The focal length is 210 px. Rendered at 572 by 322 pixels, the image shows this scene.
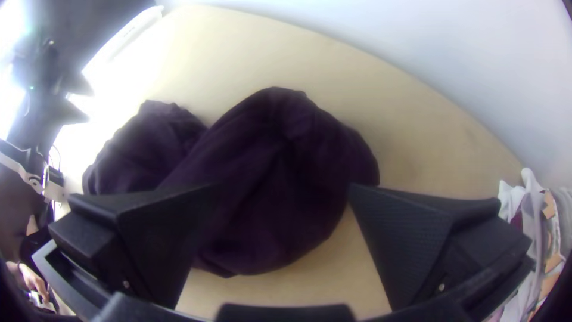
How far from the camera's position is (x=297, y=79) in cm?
30.4

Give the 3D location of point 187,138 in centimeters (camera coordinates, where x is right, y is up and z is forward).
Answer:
(-12.2, -0.2, 23.2)

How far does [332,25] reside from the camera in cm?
43.9

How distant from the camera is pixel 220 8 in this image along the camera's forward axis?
0.471 metres

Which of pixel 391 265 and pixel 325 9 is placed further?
pixel 325 9

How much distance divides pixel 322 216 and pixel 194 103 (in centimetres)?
25.9

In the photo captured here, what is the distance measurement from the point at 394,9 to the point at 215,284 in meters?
0.525

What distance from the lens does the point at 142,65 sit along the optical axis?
1.307 ft

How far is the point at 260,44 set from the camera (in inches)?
14.07

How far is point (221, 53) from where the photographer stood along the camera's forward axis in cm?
36.0

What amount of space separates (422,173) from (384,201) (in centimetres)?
19.7

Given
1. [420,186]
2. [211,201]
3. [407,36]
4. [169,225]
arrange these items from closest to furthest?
1. [169,225]
2. [211,201]
3. [420,186]
4. [407,36]

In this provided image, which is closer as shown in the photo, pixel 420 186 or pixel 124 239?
pixel 124 239

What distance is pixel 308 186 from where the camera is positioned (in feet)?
0.551

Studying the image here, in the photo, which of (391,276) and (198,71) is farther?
(198,71)

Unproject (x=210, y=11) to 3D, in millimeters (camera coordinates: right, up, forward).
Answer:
(-218, 358, 474)

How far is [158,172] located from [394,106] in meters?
0.324

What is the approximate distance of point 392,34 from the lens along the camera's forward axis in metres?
0.351

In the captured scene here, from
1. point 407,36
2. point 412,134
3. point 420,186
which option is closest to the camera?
point 420,186

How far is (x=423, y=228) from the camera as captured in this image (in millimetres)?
47

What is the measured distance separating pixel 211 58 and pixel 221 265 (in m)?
0.348

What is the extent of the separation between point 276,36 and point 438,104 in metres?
0.317

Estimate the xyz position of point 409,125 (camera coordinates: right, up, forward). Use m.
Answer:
(0.170, 0.016, 0.248)
